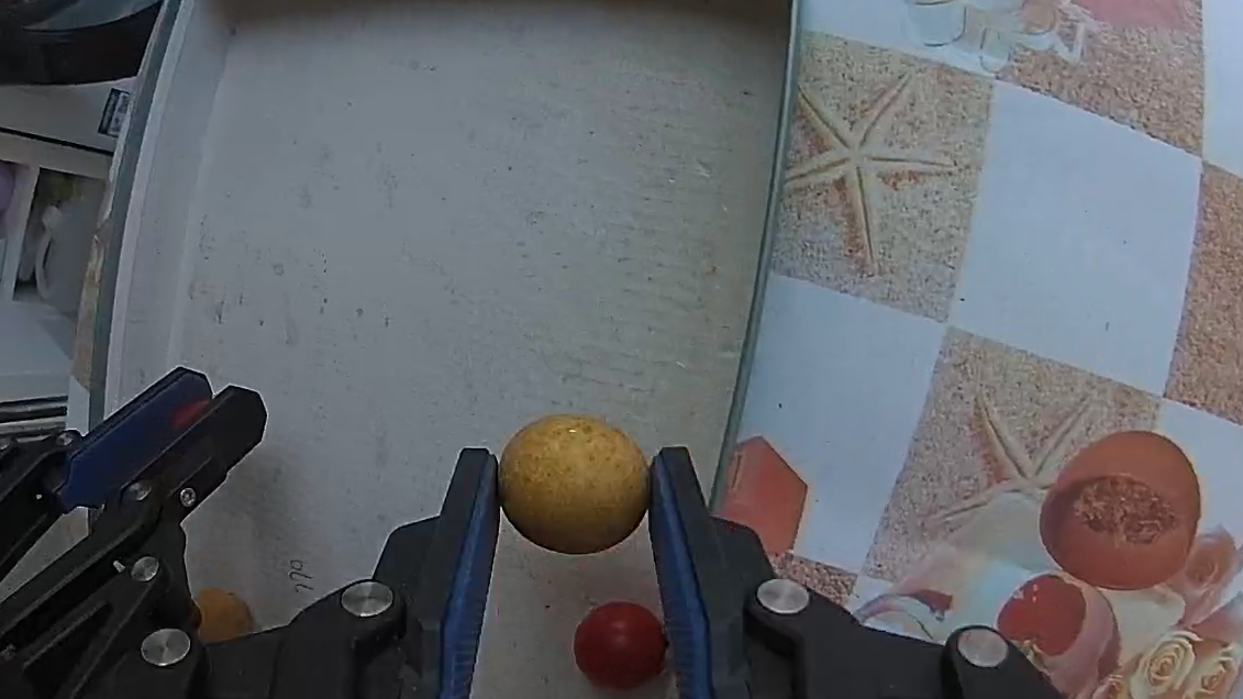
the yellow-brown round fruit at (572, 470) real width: 0.024 meters
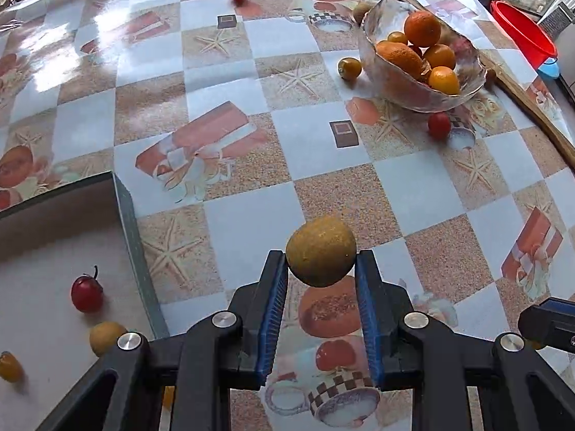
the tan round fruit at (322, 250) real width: 0.027 meters
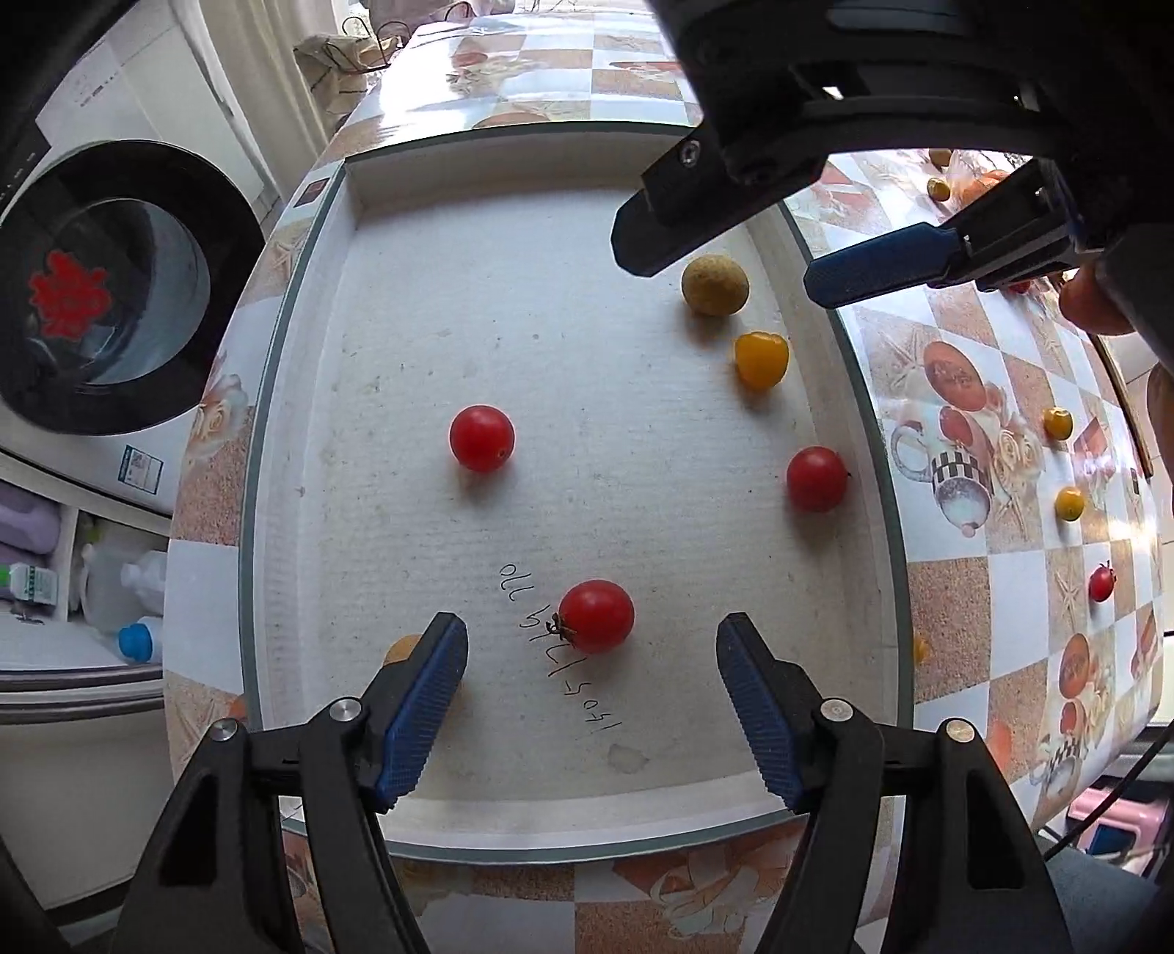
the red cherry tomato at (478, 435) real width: 0.021 meters
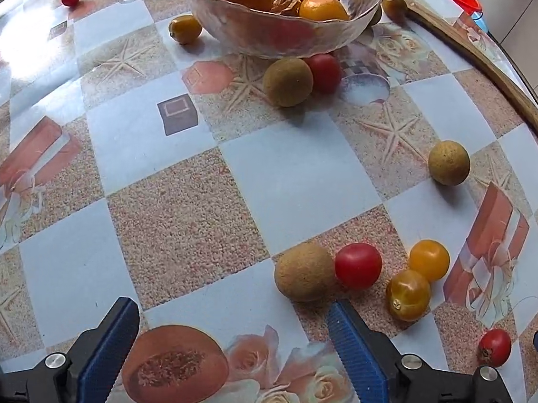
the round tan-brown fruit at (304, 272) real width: 0.026 meters
